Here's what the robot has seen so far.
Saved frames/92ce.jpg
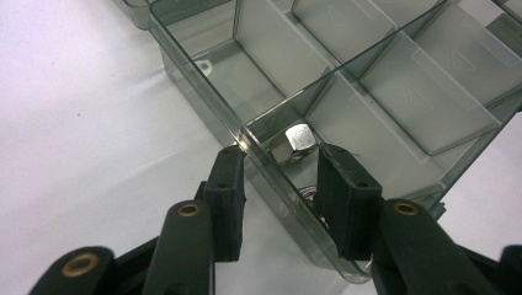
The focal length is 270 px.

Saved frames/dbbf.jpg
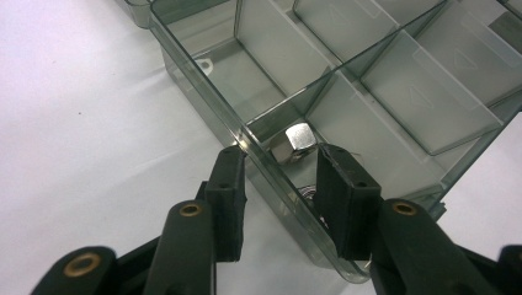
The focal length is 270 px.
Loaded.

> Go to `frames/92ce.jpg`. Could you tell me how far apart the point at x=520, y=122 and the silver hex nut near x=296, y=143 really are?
179 millimeters.
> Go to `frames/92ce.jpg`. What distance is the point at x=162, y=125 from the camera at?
133 millimeters.
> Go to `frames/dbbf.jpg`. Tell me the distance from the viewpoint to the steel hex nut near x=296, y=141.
108 millimeters.
